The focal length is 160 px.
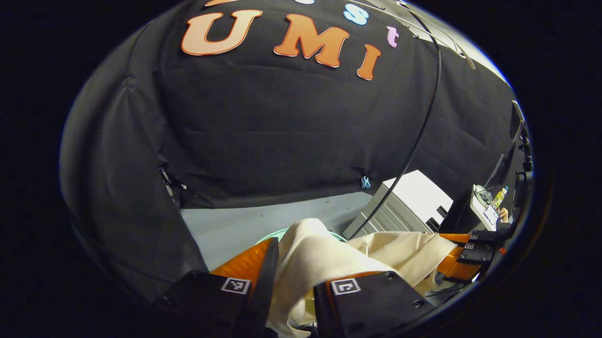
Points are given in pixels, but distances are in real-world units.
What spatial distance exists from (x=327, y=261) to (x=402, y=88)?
124.6 centimetres

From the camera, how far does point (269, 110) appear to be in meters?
0.651

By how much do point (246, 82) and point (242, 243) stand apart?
36.90 inches

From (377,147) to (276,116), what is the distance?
0.770 metres

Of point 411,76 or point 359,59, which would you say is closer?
point 359,59

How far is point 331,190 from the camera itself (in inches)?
47.35

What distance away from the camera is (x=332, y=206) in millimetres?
1186

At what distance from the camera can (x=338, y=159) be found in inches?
39.56

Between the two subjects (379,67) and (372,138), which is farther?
(372,138)

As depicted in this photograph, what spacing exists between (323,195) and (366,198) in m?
0.443

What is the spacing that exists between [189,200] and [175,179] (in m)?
0.212

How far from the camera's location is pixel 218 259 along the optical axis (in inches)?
25.32

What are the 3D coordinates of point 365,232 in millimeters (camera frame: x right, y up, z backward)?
(368, -408, -786)

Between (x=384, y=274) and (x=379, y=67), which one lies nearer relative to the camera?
(x=384, y=274)

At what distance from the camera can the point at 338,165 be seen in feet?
3.414

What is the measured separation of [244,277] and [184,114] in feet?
2.435

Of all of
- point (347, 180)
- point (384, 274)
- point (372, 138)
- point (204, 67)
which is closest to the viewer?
point (384, 274)

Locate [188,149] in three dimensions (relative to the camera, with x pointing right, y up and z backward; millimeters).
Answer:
(-560, 111, -639)

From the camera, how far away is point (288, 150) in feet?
2.725

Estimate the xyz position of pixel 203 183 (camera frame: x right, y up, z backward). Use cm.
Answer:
(-56.6, -9.5, -79.6)

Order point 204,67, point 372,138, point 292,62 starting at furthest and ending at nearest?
point 372,138 → point 292,62 → point 204,67

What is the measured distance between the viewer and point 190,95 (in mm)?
472

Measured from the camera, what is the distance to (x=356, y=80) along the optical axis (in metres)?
0.685
